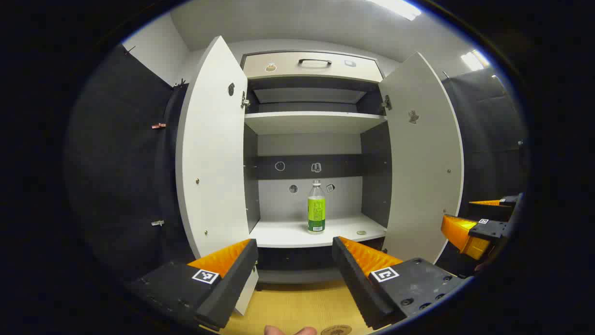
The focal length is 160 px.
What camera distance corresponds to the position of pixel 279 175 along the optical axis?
0.692 metres

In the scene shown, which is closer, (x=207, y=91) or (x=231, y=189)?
(x=207, y=91)

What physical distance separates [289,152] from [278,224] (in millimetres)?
361

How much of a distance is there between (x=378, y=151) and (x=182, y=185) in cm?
61.8

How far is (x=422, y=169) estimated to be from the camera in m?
0.297

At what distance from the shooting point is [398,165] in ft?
1.338

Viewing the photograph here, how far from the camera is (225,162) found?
1.004 ft

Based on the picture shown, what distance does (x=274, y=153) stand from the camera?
69.7 cm

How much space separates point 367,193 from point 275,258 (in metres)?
0.537

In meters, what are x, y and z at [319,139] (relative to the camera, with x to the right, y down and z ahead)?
(0.101, -0.149, 0.709)

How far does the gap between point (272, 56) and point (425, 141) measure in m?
0.608

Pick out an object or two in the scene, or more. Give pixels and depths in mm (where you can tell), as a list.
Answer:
- dark handle [315,60]: 441 mm
- round coaster [336,332]
- clear bottle [316,207]

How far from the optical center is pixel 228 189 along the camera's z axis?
0.317 meters

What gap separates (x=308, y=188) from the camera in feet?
2.277

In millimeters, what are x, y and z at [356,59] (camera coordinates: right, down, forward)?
(251, -509, 457)

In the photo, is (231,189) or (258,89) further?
(258,89)

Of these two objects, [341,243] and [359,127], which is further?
[359,127]

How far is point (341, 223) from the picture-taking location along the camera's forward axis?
58.6 cm
